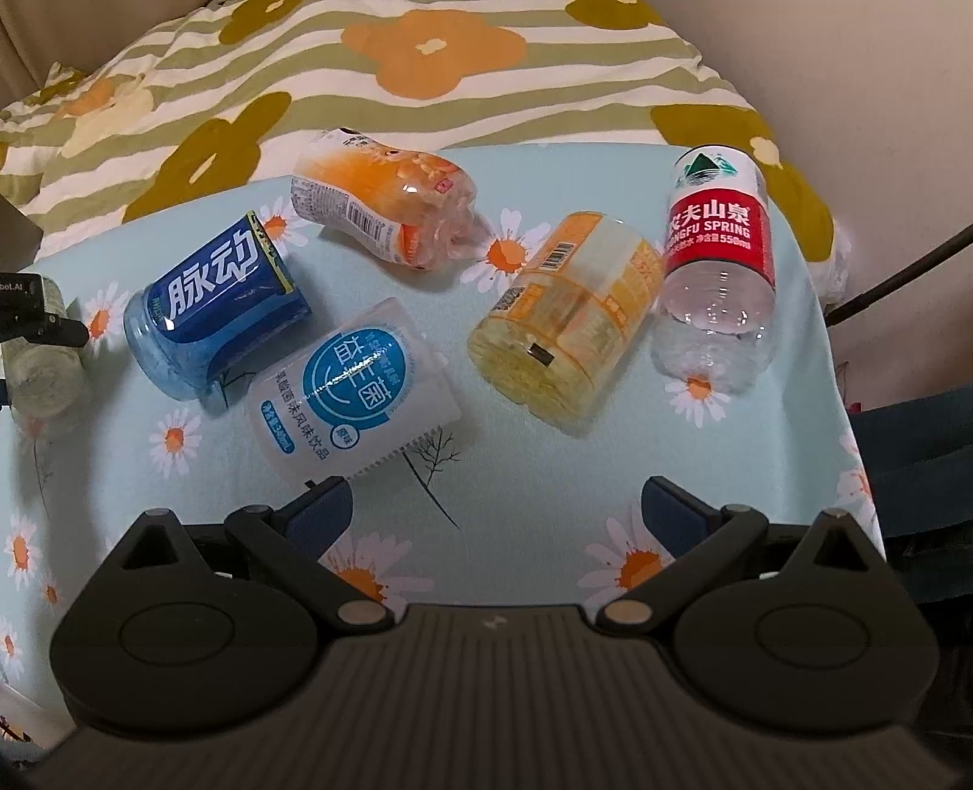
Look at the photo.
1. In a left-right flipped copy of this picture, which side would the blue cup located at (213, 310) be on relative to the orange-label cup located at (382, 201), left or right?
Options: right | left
right
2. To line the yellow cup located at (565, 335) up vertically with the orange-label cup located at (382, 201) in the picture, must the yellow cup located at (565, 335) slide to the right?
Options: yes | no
no
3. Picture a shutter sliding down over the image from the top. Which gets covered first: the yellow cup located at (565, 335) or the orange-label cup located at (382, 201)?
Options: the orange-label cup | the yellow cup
the orange-label cup
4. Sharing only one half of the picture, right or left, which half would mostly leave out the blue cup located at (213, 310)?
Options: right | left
right
